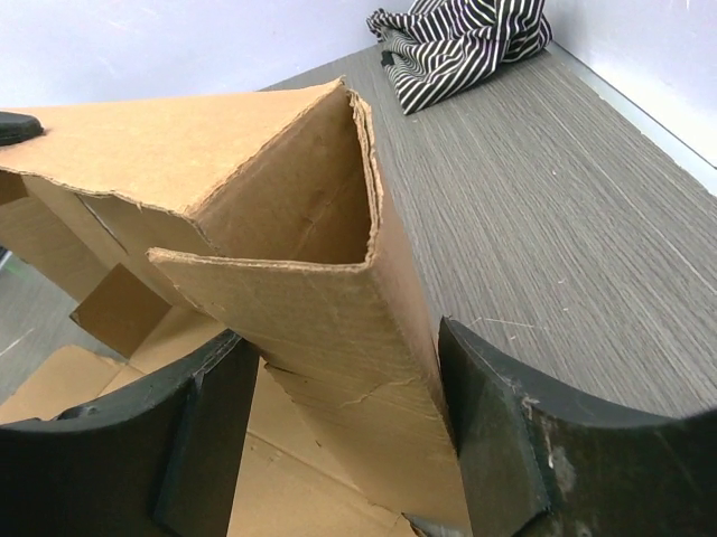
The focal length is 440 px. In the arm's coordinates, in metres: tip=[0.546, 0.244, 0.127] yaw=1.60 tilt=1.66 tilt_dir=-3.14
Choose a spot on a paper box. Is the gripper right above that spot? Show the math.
Paper box: pixel (252, 196)
Spot straight below the gripper: (346, 326)
Offset right in the image ≈ -0.001 m
Offset up in the image ≈ -0.018 m, after correcting for the viewing angle (in raw pixels, the point is above the landing spot)
Image right, in the arm's axes = (cos(yaw), sin(yaw)) = (cos(1.60), sin(1.60)) = (-0.029, 1.000)
Image up, in the arm's axes = (-sin(yaw), cos(yaw)) = (-1.000, -0.029)
Move = offset right × image right + offset up × image up = -0.001 × (-0.029, 1.000) + (-0.018) × (-1.000, -0.029) = (0.018, 0.000) m
Goal = tip + move = (0.546, 0.244) + (0.018, 0.000) = (0.564, 0.244) m
Length of the move = √(0.018² + 0.000²) = 0.018 m
Lined up (within 0.02 m)? 0.018 < 0.02, so yes
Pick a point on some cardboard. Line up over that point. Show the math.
Cardboard: pixel (285, 498)
Spot straight below the gripper: (346, 326)
Offset right in the image ≈ -0.066 m
Offset up in the image ≈ -0.013 m
Image right, in the arm's axes = (cos(yaw), sin(yaw)) = (cos(1.60), sin(1.60)) = (-0.029, 1.000)
Image up, in the arm's axes = (-sin(yaw), cos(yaw)) = (-1.000, -0.029)
Move = offset right × image right + offset up × image up = -0.066 × (-0.029, 1.000) + (-0.013) × (-1.000, -0.029) = (0.015, -0.066) m
Goal = tip + move = (0.546, 0.244) + (0.015, -0.066) = (0.561, 0.178) m
Length of the move = √(0.015² + (-0.066)²) = 0.068 m
Lined up before the move (within 0.02 m)? 0.068 ≥ 0.02, so no
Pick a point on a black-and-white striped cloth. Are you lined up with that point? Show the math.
Black-and-white striped cloth: pixel (444, 45)
Spot straight below the gripper: (346, 326)
Offset right in the image ≈ 0.090 m
Offset up in the image ≈ 0.426 m
Image right, in the arm's axes = (cos(yaw), sin(yaw)) = (cos(1.60), sin(1.60)) = (-0.029, 1.000)
Image up, in the arm's axes = (-sin(yaw), cos(yaw)) = (-1.000, -0.029)
Move = offset right × image right + offset up × image up = 0.090 × (-0.029, 1.000) + 0.426 × (-1.000, -0.029) = (-0.429, 0.078) m
Goal = tip + move = (0.546, 0.244) + (-0.429, 0.078) = (0.117, 0.322) m
Length of the move = √((-0.429)² + 0.078²) = 0.436 m
Lined up (within 0.02 m)? 0.436 ≥ 0.02, so no
